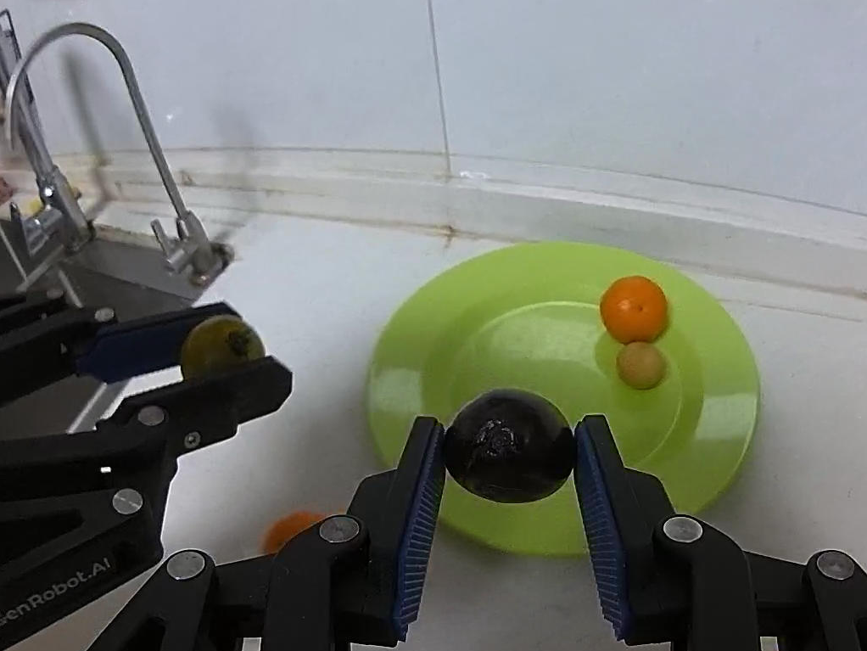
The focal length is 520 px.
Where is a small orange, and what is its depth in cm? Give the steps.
Position in the image: (635, 301)
Edges: (600, 310), (667, 307)
Size in the image = √((667 − 600)² + (310 − 307)²) = 67 px
True size ≈ 3.9 cm
Depth = focal length × true size / size in the image = 520 × 3.9 / 67 = 30.3 cm
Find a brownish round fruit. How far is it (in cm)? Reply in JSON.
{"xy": [640, 363], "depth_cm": 27.4}
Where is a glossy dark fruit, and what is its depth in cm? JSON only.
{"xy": [508, 447], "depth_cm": 10.5}
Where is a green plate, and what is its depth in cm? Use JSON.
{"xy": [512, 317], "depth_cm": 33.0}
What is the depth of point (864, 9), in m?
0.22
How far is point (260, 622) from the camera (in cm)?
6.0
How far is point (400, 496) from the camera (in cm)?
8.5
